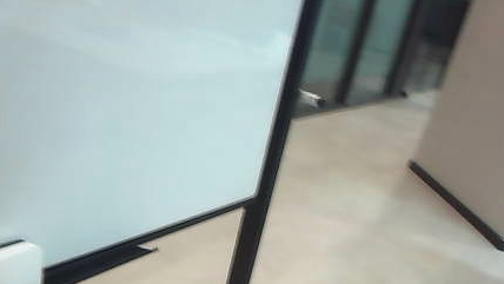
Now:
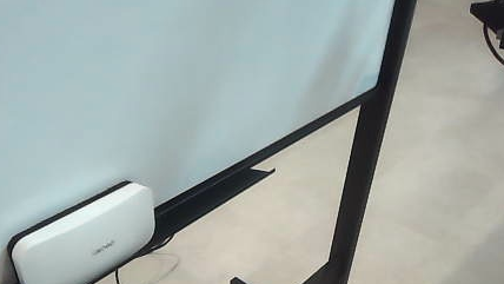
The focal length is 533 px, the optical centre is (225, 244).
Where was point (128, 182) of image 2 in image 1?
[22, 240]
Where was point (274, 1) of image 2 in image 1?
[165, 115]
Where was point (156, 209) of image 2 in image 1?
[45, 268]
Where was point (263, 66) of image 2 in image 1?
[153, 163]
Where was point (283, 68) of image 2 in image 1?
[170, 168]
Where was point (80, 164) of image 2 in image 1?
out of view
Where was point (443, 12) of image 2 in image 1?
[339, 148]
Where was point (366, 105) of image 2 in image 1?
[247, 209]
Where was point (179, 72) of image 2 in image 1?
[78, 157]
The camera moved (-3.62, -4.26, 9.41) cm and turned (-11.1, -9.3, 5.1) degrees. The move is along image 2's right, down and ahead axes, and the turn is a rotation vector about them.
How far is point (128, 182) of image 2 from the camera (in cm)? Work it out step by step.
Same point in image 1: (22, 240)
Lens distortion: small
Corrected for the turn = (22, 240) rotated by (11.1, 9.3, -5.1) degrees = (110, 152)
Disparity in y = 152 - 182 = -30 px
Pixels from centre = 152 - 244 = -92 px
Depth = (focal length * move down - pixels from centre * move ahead) / disparity = (533 * (-4.26) - (-92) * 9.41) / (-30) = (-2270.58 - (-865.72)) / (-30) = -1404.86 / (-30) = 46.8 cm
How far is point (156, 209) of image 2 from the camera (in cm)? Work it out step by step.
Same point in image 1: (45, 268)
Lens distortion: small
Corrected for the turn = (45, 268) rotated by (11.1, 9.3, -5.1) degrees = (135, 177)
Disparity in y = 177 - 209 = -32 px
Pixels from centre = 177 - 244 = -67 px
Depth = (focal length * move down - pixels from centre * move ahead) / disparity = (533 * (-4.26) - (-67) * 9.41) / (-32) = (-2270.58 - (-630.47)) / (-32) = -1640.11 / (-32) = 51.3 cm
